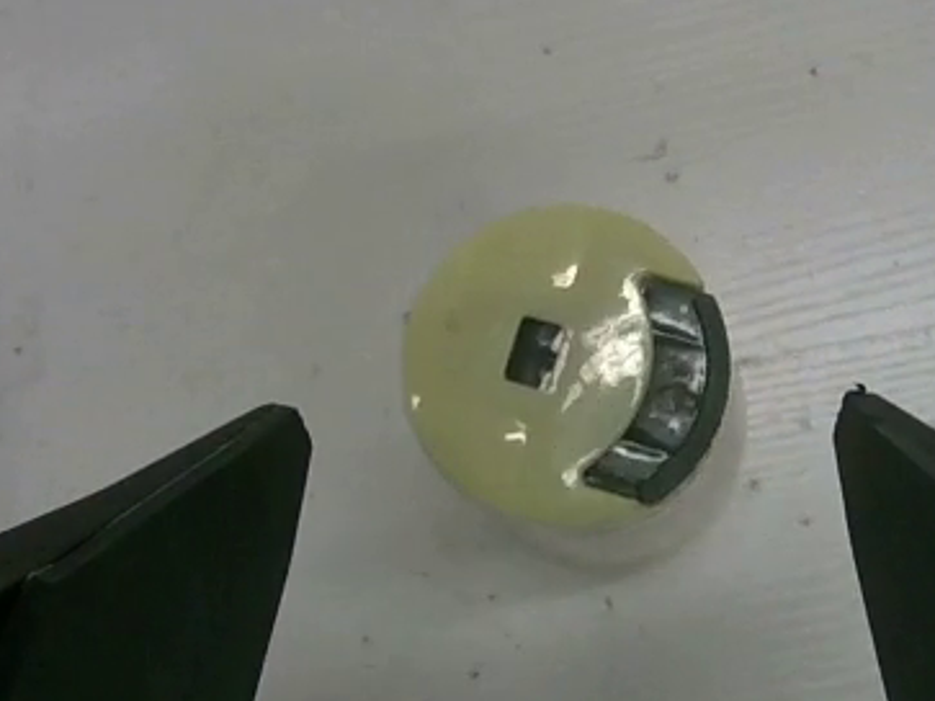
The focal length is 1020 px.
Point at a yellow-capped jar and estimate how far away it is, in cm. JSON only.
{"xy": [547, 367], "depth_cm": 14.2}
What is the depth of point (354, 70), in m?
0.272
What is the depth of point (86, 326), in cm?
26.1
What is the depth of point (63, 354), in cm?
26.0
